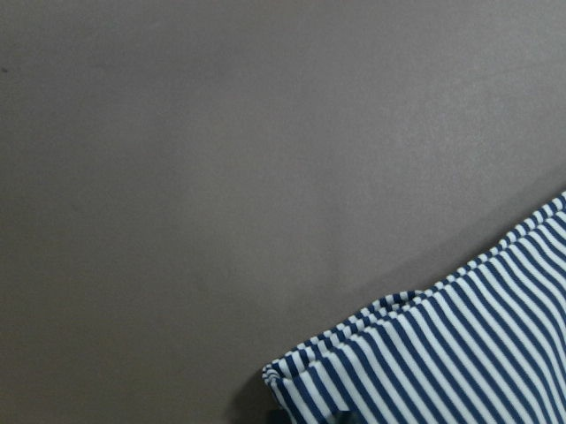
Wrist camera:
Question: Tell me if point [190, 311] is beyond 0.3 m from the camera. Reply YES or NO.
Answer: NO

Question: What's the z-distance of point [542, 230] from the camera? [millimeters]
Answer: 190 mm

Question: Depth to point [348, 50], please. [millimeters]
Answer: 205 mm

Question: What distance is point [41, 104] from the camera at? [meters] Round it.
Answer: 0.18 m

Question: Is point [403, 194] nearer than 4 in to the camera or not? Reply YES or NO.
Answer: NO

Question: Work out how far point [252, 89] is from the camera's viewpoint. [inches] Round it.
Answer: 8 in

